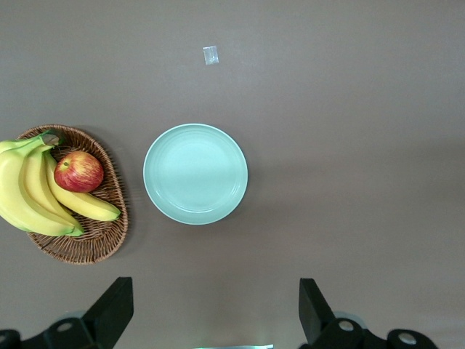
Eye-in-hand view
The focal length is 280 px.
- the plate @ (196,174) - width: 20 centimeters
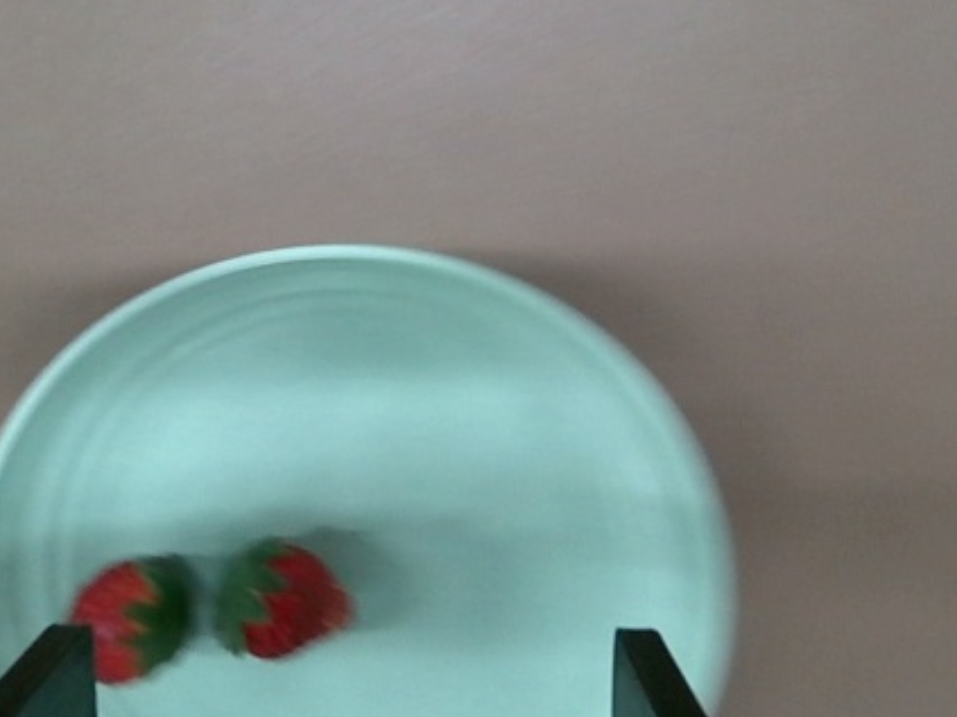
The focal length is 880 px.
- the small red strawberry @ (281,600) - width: 3 centimeters
